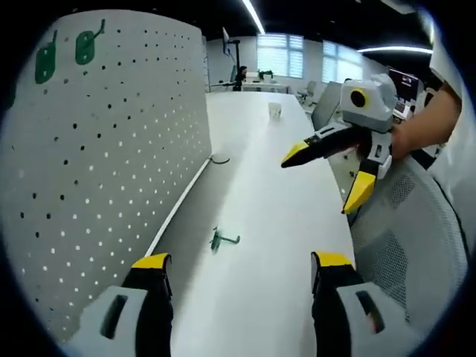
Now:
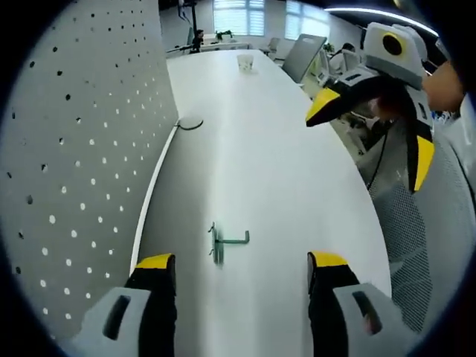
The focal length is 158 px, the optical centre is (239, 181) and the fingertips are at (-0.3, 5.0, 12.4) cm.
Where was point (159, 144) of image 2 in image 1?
[191, 171]
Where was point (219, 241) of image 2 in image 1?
[218, 237]
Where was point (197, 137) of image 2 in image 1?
[223, 171]
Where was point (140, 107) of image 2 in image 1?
[177, 136]
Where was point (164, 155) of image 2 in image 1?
[194, 181]
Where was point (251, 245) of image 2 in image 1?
[240, 245]
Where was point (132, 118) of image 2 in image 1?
[170, 144]
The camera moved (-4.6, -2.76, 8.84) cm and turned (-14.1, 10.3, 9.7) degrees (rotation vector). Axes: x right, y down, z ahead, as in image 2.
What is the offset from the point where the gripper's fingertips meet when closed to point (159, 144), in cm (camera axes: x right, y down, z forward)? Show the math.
In image 1: (191, 171)
Lens distortion: too large to triangulate
Estimated depth ≈ 23.6 cm
Right of the camera ≈ -13.5 cm
Down from the camera ≈ -6.2 cm
Offset = (right, down, depth) − fingertips = (-13.5, -6.2, 23.6) − (-0.3, 5.0, 12.4) = (-13.2, -11.2, 11.2) cm
Between the fingers? no
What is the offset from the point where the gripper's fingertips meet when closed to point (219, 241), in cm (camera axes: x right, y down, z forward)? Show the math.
In image 1: (218, 237)
Lens distortion: small
Corrected for the turn = (218, 237) rotated by (14.1, -10.3, -9.7) degrees = (197, 202)
Shift in y = 202 − 241 = -39 px
Pixels from centre = 202 − 181 = 21 px
Depth = (focal length × move down − pixels from centre × move ahead) ÷ shift = (158 × (-2.76) − 21 × 8.84) ÷ (-39) = (-436.08 − 185.64) ÷ (-39) = -621.72 ÷ (-39) = 15.9 cm
Right of the camera ≈ -2.2 cm
Down from the camera ≈ 6.3 cm
Offset = (right, down, depth) − fingertips = (-2.2, 6.3, 15.9) − (-0.3, 5.0, 12.4) = (-1.9, 1.3, 3.5) cm
Between the fingers? no
